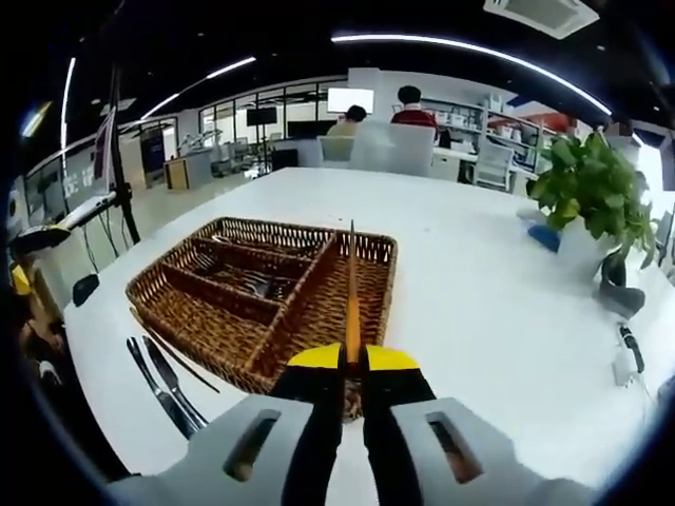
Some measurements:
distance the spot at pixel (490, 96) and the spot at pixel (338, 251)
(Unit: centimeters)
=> 492.0 centimeters
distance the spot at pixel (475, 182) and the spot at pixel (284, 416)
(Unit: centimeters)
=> 285.6 centimeters
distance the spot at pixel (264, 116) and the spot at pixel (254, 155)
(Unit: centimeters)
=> 157.9 centimeters
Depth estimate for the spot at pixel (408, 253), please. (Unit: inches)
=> 15.3 inches
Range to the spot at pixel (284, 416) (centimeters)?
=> 5.1 centimeters
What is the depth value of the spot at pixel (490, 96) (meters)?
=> 3.020 meters
